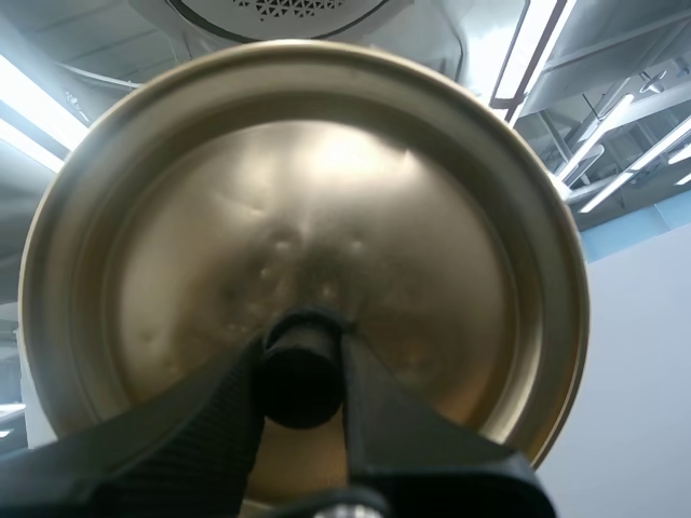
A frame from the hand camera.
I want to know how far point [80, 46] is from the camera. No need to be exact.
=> Around 2.0 metres.
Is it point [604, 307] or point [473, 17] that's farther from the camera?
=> point [473, 17]
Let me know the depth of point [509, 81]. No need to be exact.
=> 2.0 metres or so.
